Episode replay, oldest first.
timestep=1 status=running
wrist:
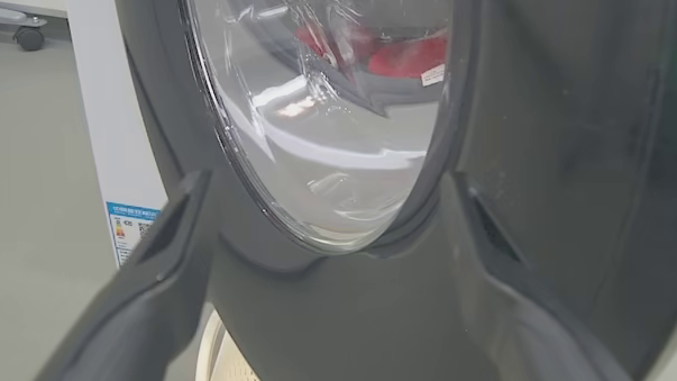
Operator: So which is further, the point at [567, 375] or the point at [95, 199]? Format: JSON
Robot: {"answer": "point at [95, 199]"}
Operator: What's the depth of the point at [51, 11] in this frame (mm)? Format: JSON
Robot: {"answer_mm": 1171}
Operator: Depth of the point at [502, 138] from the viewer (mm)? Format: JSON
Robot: {"answer_mm": 127}
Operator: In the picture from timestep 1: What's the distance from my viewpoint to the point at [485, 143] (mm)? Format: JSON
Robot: {"answer_mm": 132}
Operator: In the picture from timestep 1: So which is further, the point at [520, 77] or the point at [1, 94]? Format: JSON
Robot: {"answer": "point at [1, 94]"}
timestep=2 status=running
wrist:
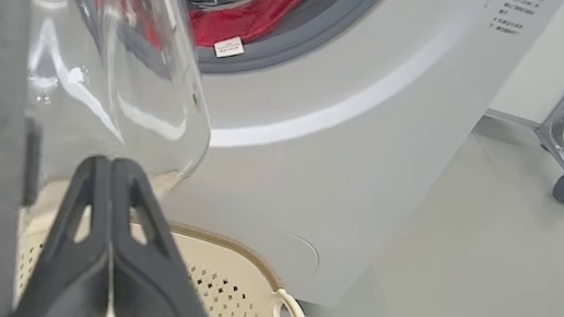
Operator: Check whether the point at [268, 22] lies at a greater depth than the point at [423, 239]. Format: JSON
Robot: {"answer": false}
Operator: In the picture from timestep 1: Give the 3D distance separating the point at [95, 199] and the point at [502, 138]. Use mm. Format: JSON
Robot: {"answer_mm": 812}
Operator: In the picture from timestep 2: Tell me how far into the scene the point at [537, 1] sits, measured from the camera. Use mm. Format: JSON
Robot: {"answer_mm": 502}
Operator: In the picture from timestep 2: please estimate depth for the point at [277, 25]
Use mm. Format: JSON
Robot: {"answer_mm": 519}
